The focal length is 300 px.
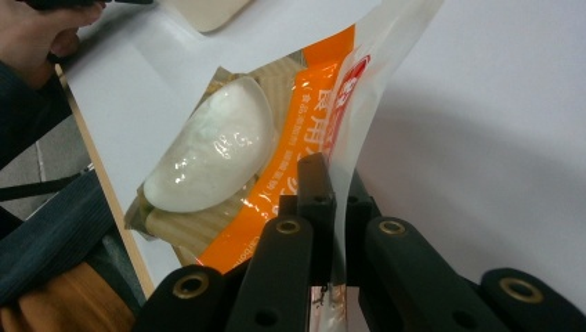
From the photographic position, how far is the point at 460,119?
0.523 ft

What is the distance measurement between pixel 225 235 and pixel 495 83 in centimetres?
16.9

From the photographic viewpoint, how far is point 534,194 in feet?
0.44

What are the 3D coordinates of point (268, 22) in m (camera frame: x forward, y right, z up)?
(0.259, -0.020, 0.123)

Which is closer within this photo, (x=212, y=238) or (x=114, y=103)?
(x=212, y=238)

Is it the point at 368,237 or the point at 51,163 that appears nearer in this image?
the point at 368,237

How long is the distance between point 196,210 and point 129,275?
0.16m

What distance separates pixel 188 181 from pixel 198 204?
1.4cm

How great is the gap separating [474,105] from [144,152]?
23.1 centimetres

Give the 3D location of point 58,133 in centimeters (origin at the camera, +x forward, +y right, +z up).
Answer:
(152.5, -119.6, 16.4)

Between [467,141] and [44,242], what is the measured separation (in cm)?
36.3

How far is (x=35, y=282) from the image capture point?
26.7 cm

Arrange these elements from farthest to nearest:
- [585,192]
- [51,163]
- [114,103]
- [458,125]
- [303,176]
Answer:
[51,163]
[114,103]
[458,125]
[585,192]
[303,176]

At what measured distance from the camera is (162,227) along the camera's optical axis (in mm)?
173

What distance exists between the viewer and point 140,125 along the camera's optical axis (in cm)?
25.7

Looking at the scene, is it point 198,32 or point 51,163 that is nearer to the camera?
point 198,32

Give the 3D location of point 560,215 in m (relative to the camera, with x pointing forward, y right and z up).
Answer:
(0.126, 0.113, -0.021)

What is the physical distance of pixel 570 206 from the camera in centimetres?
12.6

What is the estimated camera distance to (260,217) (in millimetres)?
165

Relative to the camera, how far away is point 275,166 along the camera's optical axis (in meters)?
0.17

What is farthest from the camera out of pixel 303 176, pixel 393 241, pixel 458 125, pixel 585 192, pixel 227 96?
pixel 227 96

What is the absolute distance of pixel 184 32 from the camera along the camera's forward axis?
0.30 meters

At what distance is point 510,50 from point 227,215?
0.18 meters
